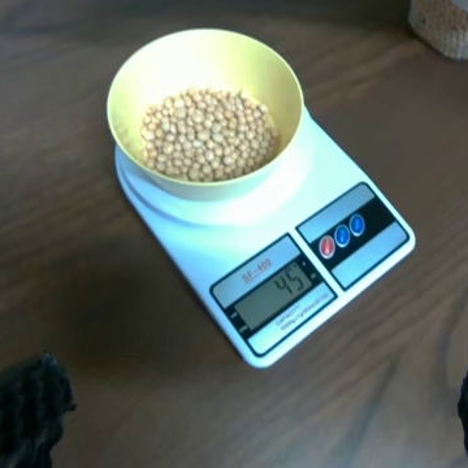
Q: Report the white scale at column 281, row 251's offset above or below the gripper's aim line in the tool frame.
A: Down by 64 mm.
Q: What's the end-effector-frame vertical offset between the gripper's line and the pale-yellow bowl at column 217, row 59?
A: Up by 53 mm.
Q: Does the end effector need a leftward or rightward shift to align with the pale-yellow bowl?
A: Left.
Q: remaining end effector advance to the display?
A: Around 166 mm.
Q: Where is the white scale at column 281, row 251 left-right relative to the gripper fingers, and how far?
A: Right by 9 mm.
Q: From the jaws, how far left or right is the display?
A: Right by 12 mm.
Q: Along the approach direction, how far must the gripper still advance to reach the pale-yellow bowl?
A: Around 245 mm.
